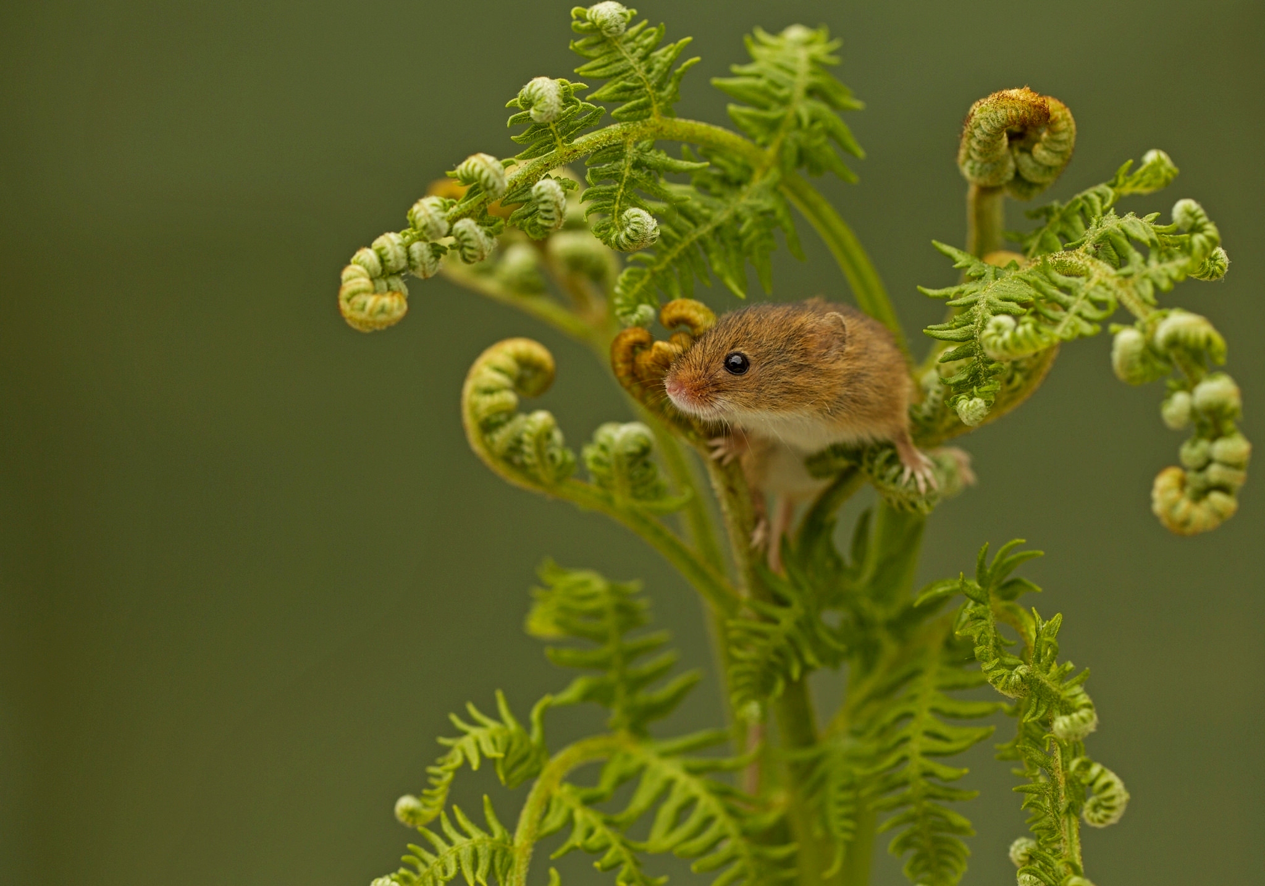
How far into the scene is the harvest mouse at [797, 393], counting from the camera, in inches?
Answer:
12.6 in.
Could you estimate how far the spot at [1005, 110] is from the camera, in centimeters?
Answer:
30.4 cm.
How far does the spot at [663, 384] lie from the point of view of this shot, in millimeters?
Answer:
321 mm.
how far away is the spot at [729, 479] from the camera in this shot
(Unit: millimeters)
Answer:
327 mm.
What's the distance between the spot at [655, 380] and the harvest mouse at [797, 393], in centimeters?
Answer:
2.7 cm.
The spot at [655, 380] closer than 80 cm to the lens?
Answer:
Yes.
